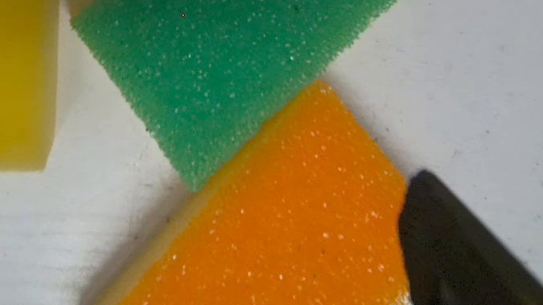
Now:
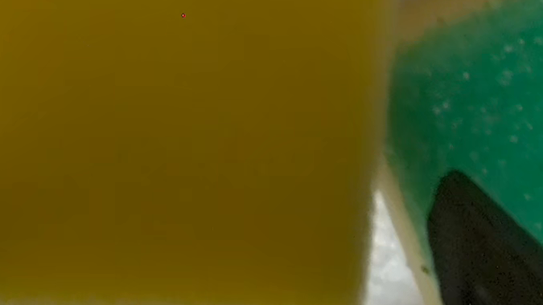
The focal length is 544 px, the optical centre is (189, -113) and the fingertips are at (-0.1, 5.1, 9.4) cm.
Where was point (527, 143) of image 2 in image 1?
[169, 31]
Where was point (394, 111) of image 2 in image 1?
[94, 33]
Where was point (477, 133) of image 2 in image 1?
[141, 33]
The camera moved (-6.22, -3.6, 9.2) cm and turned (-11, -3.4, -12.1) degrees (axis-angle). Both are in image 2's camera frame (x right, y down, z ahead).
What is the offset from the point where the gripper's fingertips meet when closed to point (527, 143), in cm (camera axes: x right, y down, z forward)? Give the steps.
Match in image 1: (169, 31)
Lens distortion: small
With the camera's turn undone = (169, 31) rotated by (11, 3.4, 12.1) degrees = (183, -80)
Shift in x = 183 - 527 = -344 px
Pixels from centre = 183 - 189 = -6 px
Depth = (focal length · move right - pixels from centre · move ahead) / shift = (544 · (-6.22) - (-6) · 9.2) / (-344) = (-3383.68 - (-55.2)) / (-344) = -3328.48 / (-344) = 9.7 cm
Right of the camera ≈ 6.0 cm
Down from the camera ≈ 4.3 cm
From the fingertips = (right, down, depth) - fingertips = (6.0, 4.3, 9.7) - (-0.1, 5.1, 9.4) = (6.1, -0.8, 0.3) cm
Would the fingertips close on that exact spot? no
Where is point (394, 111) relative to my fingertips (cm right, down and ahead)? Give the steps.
Match in image 1: (94, 33)
Lens distortion: small
With the camera's turn undone = (94, 33) rotated by (11, 3.4, 12.1) degrees = (112, -94)
Shift in x = 112 - 394 = -282 px
Pixels from centre = 112 - 189 = -77 px
Depth = (focal length · move right - pixels from centre · move ahead) / shift = (544 · (-6.22) - (-77) · 9.2) / (-282) = (-3383.68 - (-708.4)) / (-282) = -2675.28 / (-282) = 9.5 cm
Right of the camera ≈ 3.6 cm
Down from the camera ≈ 3.7 cm
From the fingertips = (right, down, depth) - fingertips = (3.6, 3.7, 9.5) - (-0.1, 5.1, 9.4) = (3.7, -1.4, 0.1) cm
Would the fingertips close on that exact spot? maybe
